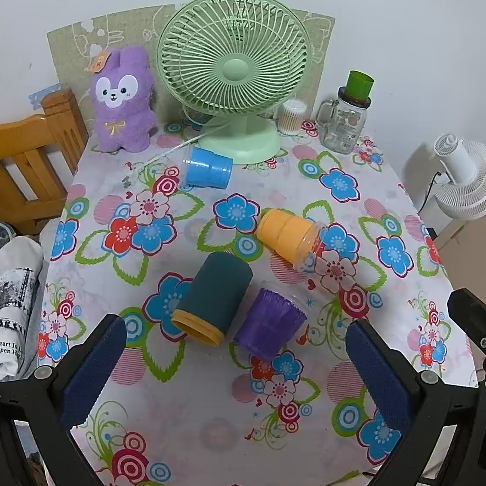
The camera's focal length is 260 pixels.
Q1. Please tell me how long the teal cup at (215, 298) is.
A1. 4.6 inches

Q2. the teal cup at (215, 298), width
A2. 2.5 inches

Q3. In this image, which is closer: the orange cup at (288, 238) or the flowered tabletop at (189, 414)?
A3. The flowered tabletop

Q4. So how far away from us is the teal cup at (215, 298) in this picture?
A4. 11.9 inches

